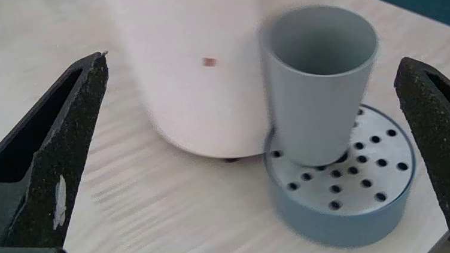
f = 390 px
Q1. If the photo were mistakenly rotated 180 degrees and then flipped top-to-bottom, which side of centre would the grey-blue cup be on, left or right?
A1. left

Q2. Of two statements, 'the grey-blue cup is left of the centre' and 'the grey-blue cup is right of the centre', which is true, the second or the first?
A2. the second

